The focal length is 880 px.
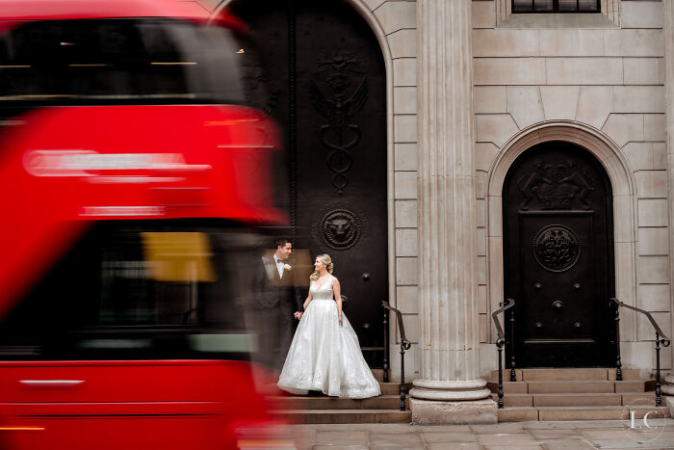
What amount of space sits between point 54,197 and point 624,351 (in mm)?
9310

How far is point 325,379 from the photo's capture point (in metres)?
12.0

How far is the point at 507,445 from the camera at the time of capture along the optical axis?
1031cm

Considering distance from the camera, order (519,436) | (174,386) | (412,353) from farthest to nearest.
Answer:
(412,353) > (519,436) > (174,386)

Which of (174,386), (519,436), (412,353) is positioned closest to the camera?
(174,386)

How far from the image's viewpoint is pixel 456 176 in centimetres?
1212

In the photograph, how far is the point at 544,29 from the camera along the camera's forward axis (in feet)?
43.2

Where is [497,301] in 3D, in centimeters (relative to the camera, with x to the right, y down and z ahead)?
(235, 111, 1293)

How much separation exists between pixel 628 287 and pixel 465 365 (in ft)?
9.41

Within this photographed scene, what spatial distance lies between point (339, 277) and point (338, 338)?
141 centimetres

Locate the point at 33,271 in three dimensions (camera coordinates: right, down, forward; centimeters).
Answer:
(-213, 32, 620)

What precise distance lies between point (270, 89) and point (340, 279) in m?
3.09

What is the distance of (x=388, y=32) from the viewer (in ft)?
43.0

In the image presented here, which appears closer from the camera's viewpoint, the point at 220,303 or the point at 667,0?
the point at 220,303

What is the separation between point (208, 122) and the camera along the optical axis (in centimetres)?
647

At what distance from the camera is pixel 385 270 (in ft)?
43.3

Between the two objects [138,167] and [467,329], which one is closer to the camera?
[138,167]

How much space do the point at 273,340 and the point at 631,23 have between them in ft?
23.3

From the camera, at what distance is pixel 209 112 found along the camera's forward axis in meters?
6.50

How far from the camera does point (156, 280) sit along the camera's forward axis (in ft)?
20.3

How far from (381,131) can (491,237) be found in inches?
90.3

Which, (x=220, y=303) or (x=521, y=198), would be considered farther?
(x=521, y=198)

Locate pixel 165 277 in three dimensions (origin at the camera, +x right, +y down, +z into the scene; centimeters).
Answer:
(-121, 37, 620)
